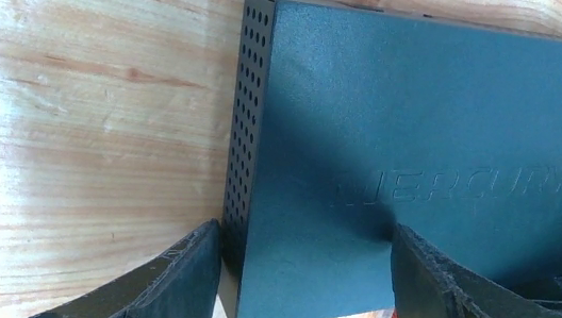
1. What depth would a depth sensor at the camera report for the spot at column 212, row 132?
13.9 centimetres
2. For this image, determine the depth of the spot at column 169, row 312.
9.1 centimetres
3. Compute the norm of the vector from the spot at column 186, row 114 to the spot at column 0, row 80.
4.5 centimetres
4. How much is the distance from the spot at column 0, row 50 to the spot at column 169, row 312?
7.4 centimetres
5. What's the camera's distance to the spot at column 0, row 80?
11.4 centimetres
